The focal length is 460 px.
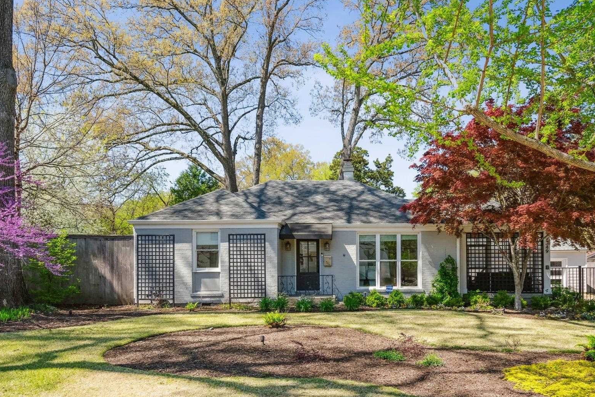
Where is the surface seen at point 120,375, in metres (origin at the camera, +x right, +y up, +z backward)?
(-2.32, -2.32, -6.08)

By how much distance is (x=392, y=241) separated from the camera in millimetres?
15470

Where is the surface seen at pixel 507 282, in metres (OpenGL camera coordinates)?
(6.97, -2.79, -15.06)

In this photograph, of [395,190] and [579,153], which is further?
[395,190]

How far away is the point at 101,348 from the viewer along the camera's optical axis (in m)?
7.79

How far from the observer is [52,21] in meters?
18.1

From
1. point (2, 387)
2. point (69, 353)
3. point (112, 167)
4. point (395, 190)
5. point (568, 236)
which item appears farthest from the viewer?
point (395, 190)

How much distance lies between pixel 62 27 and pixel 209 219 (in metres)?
10.2

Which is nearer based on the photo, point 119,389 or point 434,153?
point 119,389

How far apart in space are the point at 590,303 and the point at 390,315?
6.23 m

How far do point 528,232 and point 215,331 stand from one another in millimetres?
8168

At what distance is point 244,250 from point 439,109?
9.09 m

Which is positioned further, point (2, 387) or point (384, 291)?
point (384, 291)

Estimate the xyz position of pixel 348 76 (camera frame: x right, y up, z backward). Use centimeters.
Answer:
(83, 198, -743)

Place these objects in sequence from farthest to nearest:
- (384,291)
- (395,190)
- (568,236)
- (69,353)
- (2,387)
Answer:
(395,190), (384,291), (568,236), (69,353), (2,387)

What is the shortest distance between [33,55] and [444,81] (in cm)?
1568

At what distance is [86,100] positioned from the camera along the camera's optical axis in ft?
65.1

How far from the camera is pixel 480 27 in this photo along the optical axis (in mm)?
7371

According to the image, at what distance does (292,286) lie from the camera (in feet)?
51.8

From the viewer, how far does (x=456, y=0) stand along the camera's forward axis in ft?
22.6

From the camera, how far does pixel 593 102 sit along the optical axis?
7837 mm

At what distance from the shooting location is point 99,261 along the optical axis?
50.1 ft

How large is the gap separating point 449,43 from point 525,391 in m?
4.91
